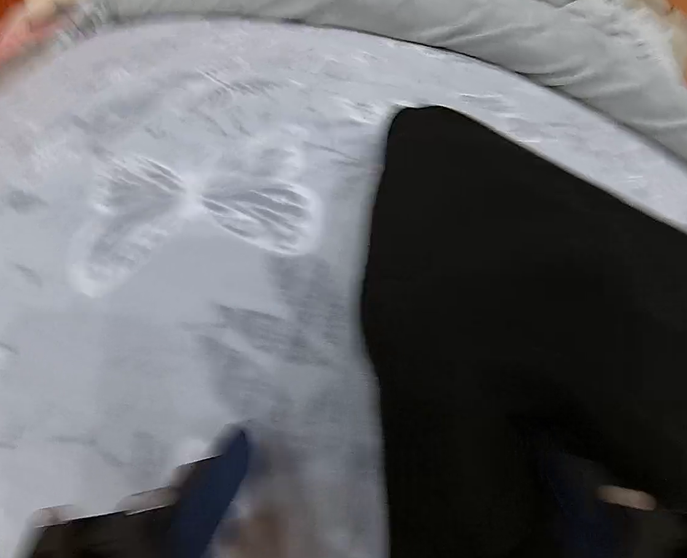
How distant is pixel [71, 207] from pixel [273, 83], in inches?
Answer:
roughly 8.7 in
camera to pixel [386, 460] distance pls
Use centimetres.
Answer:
About 12.0 cm from the camera.
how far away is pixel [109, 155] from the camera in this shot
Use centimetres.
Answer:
The camera is 23.2 cm from pixel [109, 155].
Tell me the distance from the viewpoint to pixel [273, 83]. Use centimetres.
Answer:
That's 32.8 cm.
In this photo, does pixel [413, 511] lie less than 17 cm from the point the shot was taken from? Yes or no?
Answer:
yes
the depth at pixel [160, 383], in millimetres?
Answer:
Estimated at 132 mm.
